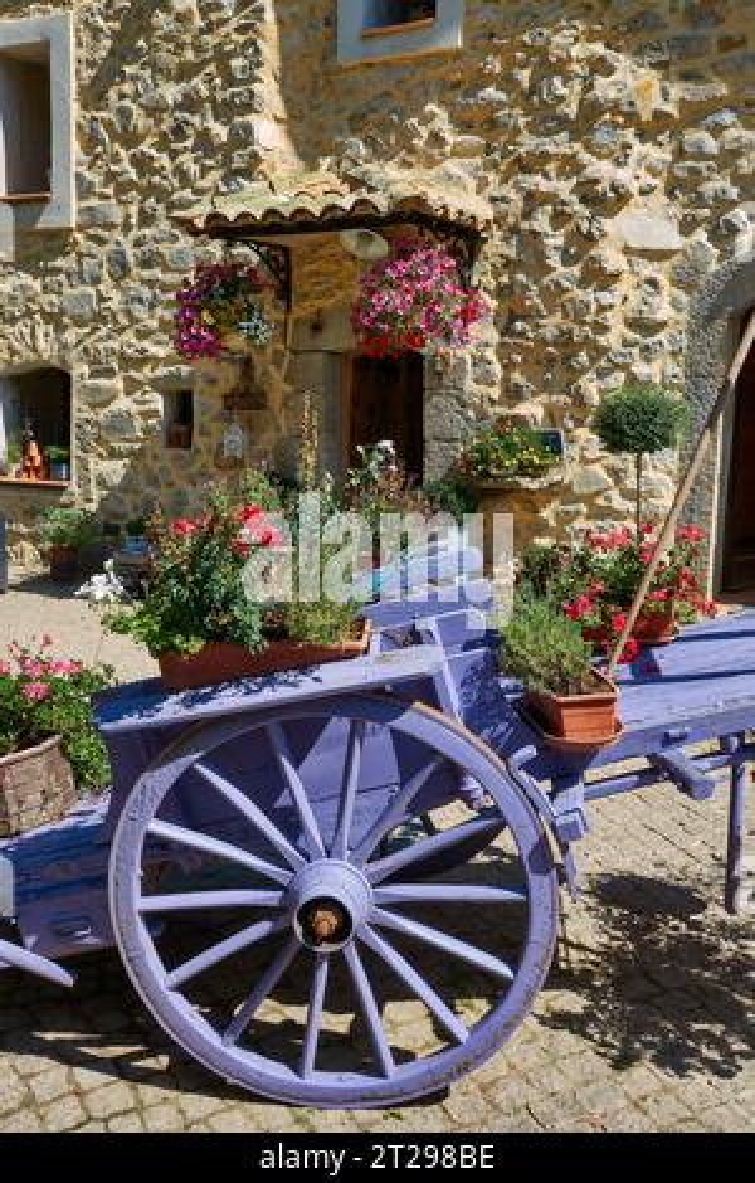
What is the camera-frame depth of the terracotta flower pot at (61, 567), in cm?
896.9
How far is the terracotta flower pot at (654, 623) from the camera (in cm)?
338.7
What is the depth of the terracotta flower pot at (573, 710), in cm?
256.1
